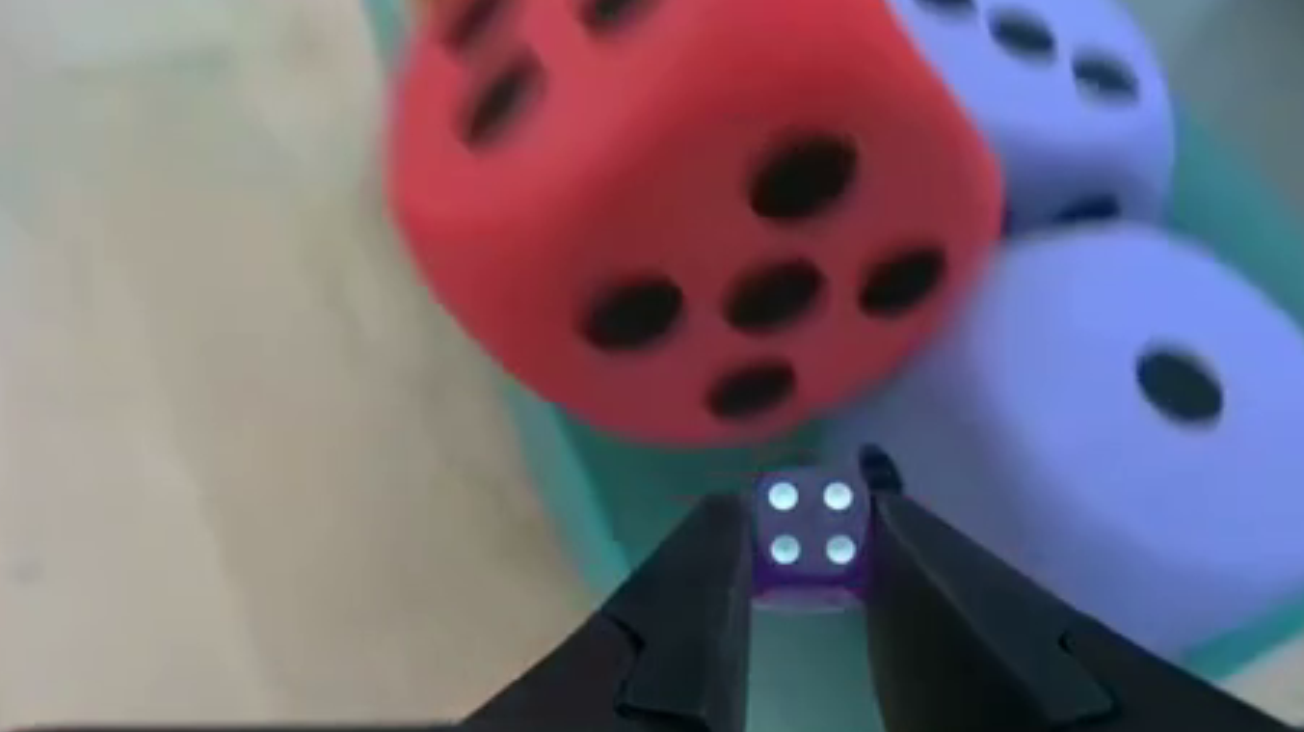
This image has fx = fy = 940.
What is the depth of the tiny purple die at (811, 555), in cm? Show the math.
True span ≈ 1.5 cm
Edge pixels: (811, 467), (811, 609)
Span in pixels = 609 - 467 = 142 px
Distance = focal length × true span / span in pixels = 940 × 1.5 / 142 = 9.9 cm
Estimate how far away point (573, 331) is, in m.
0.142
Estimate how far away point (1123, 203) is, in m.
0.213
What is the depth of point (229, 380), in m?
0.226
